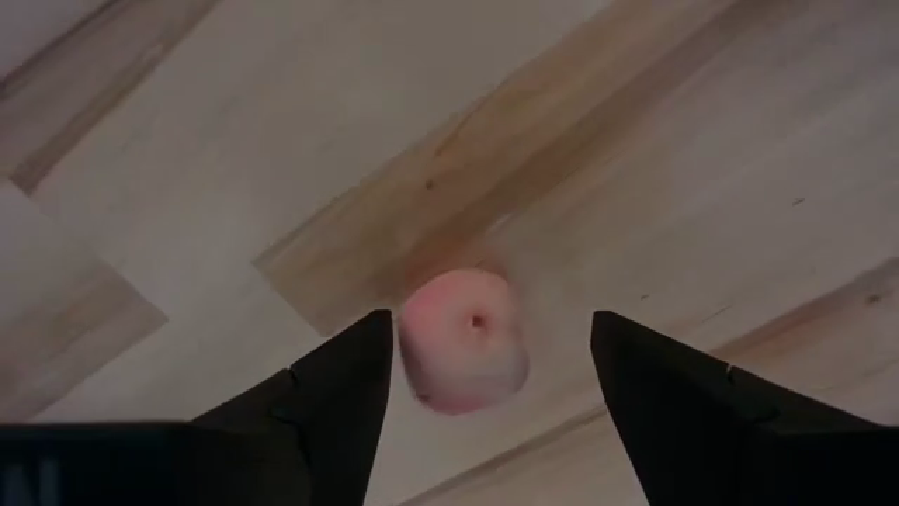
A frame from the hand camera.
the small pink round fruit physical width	3 cm
